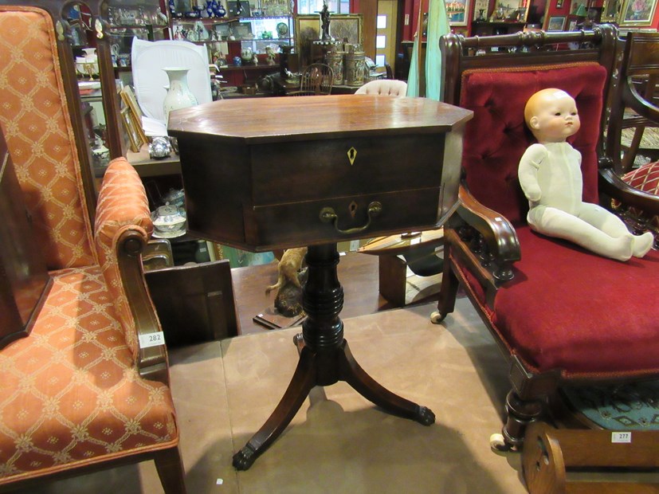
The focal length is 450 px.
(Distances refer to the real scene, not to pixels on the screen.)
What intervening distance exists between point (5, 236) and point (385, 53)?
6240 mm

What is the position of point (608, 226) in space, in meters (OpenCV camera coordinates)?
(0.77, -0.06, 1.25)

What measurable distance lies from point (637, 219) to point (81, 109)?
5.15ft

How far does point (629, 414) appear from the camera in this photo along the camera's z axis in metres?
1.09

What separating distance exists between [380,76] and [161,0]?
6.70 ft

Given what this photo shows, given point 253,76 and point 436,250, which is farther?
point 253,76

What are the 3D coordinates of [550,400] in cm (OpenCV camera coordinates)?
(60, 42, 123)

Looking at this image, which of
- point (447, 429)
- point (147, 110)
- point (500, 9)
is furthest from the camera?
point (500, 9)

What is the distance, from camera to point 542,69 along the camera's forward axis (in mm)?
1370

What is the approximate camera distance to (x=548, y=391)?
40.4 inches

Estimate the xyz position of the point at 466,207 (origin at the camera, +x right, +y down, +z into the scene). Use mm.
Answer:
(358, -103, 1187)

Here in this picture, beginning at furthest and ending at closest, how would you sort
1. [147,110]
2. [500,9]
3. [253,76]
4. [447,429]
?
[500,9] → [253,76] → [147,110] → [447,429]

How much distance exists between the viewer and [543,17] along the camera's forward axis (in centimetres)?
567

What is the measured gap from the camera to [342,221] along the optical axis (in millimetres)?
816

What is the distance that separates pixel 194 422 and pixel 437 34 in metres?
2.08

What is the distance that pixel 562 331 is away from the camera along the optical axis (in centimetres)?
96

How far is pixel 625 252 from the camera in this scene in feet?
3.78

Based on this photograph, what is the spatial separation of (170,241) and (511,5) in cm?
587

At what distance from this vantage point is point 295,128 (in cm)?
75

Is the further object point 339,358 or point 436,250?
point 436,250

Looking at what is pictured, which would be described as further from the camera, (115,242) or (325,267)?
(325,267)

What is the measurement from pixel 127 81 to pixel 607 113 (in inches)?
84.8

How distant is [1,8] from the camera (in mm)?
1008
